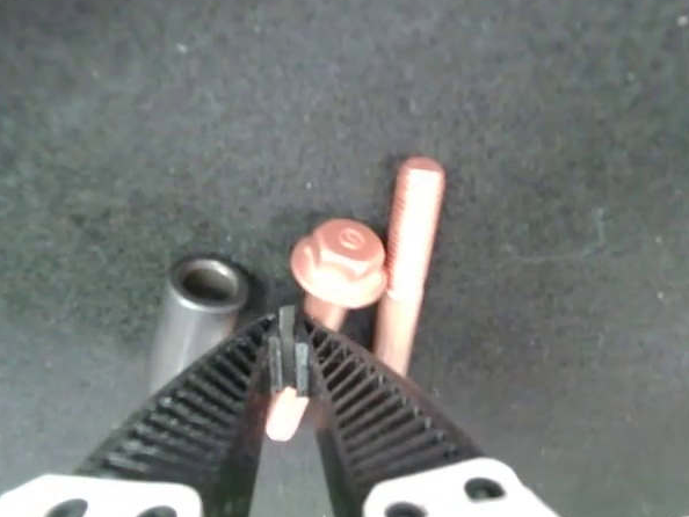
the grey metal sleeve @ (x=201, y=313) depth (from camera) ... 5 in
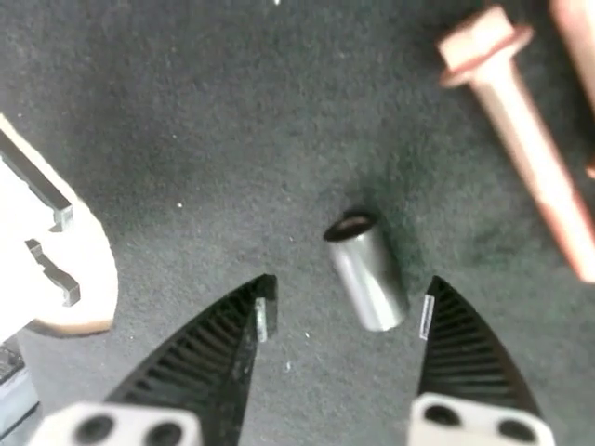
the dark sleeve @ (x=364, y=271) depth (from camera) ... 6 in
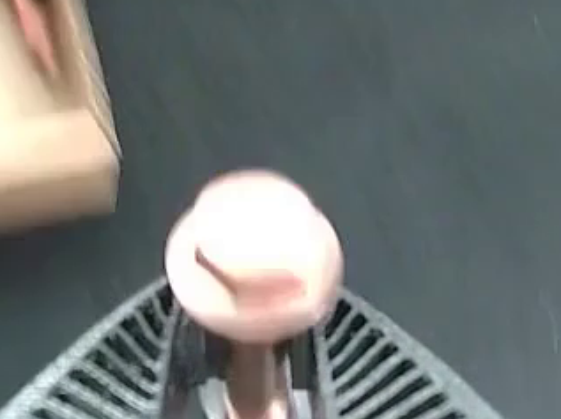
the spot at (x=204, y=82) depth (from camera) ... 11 in
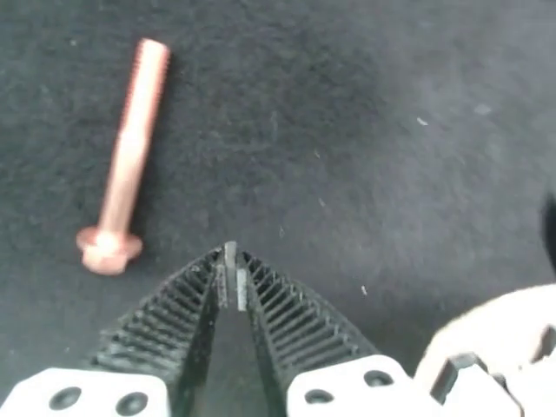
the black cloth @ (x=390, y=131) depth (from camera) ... 5 in
